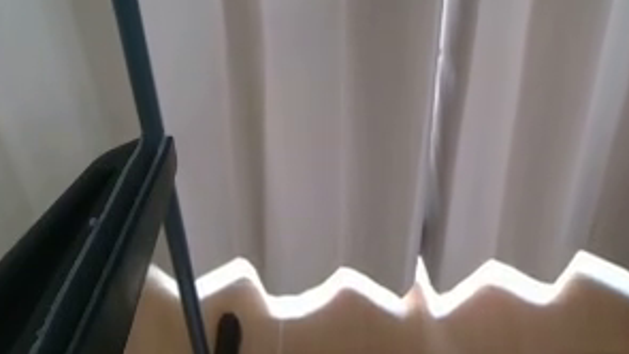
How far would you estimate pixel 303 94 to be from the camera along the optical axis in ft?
3.328

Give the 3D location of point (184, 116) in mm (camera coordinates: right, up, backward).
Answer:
(-190, 90, -1061)

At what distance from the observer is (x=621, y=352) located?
3.887ft

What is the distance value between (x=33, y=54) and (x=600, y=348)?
1029 mm

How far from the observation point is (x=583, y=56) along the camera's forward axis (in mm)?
942

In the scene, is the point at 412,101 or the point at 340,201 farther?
the point at 340,201

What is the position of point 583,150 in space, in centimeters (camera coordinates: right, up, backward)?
(41.4, 4.2, -104.6)

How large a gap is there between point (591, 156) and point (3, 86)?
882 millimetres

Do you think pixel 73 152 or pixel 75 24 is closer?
pixel 75 24

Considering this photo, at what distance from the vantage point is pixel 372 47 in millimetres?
977

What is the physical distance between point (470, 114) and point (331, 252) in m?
0.405

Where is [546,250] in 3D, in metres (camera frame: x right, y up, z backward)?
(0.412, -0.130, -1.208)

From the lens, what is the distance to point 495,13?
0.911 meters

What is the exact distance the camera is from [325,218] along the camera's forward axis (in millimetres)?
1205

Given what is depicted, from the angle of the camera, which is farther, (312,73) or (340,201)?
(340,201)

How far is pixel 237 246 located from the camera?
4.188ft

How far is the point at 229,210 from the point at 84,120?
0.893ft

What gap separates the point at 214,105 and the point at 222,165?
0.121 meters

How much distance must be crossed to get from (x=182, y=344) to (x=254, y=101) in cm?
49.9

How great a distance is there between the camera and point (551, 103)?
1.021 metres

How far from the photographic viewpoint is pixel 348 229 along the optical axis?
1241mm
